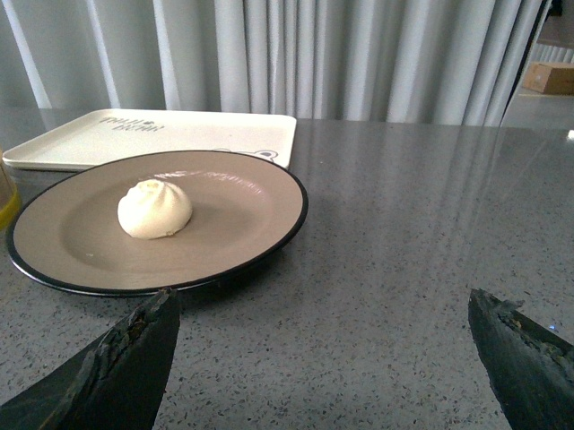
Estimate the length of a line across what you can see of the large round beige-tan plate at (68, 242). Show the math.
Real span ≈ 20.9 cm
Edges: (8, 246), (306, 199)
Span in pixels = √((306 - 8)² + (246 - 199)²) = 302 px
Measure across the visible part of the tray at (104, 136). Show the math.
Real span ≈ 40.4 cm
Edges: (27, 141), (293, 136)
Span in pixels = √((293 - 27)² + (141 - 136)²) = 266 px
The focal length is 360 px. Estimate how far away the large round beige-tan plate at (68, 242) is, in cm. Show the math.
Depth = focal length × real span / span in pixels = 360 × 20.9 / 302 = 24.9 cm
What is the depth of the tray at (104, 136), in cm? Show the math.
Depth = focal length × real span / span in pixels = 360 × 40.4 / 266 = 54.7 cm
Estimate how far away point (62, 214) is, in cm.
28.3
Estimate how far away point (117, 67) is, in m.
0.680
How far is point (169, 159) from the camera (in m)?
0.374
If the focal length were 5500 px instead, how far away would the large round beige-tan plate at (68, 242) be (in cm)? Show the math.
Depth = focal length × real span / span in pixels = 5500 × 20.9 / 302 = 380.6 cm
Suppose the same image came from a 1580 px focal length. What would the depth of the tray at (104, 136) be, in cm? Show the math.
Depth = focal length × real span / span in pixels = 1580 × 40.4 / 266 = 240.0 cm
